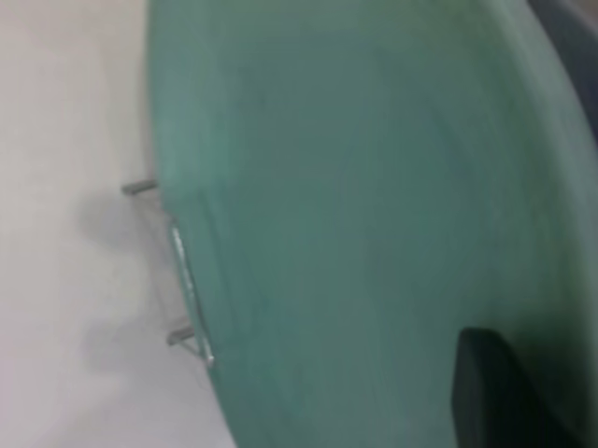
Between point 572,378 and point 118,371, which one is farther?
point 118,371

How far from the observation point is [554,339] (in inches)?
4.28

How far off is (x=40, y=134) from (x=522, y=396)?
0.272 meters

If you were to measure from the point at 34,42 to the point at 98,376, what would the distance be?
0.585 ft

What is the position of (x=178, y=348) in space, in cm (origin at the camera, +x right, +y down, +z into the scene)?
(-6.6, 6.9, 32.6)

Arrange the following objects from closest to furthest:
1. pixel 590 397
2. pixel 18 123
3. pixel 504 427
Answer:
pixel 504 427 → pixel 590 397 → pixel 18 123

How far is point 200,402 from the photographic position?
0.331 metres

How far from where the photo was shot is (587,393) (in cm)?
11.0

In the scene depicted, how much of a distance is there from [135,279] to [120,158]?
0.220ft

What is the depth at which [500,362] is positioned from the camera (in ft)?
0.352

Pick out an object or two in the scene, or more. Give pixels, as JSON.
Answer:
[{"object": "plate", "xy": [374, 204]}]

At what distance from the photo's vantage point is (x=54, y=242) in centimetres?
29.9

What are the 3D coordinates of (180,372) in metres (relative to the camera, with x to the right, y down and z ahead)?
(-0.065, 0.083, 0.326)

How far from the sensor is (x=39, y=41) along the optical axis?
11.56 inches

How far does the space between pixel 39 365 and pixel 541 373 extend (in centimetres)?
26.0

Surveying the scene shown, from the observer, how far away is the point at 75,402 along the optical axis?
1.002 feet

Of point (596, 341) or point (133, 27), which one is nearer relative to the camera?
point (596, 341)

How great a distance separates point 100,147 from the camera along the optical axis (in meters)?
0.306
